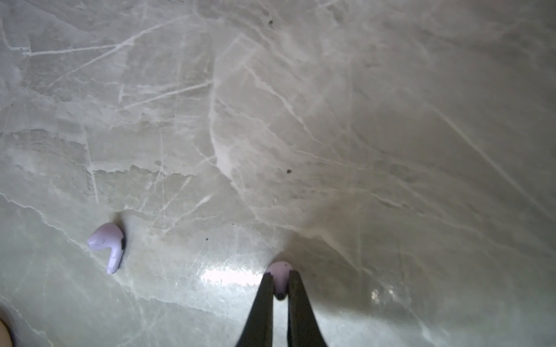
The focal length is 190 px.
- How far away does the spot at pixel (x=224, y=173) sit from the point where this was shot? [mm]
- About 113 mm from the camera.
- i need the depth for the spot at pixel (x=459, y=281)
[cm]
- Around 9.1 cm.
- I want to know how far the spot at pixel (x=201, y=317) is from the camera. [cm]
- Close to 12.1 cm.
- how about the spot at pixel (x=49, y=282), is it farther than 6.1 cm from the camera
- yes
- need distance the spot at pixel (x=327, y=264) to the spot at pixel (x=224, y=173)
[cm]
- approx 7.3 cm
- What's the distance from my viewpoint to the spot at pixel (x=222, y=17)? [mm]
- 109 mm from the camera.
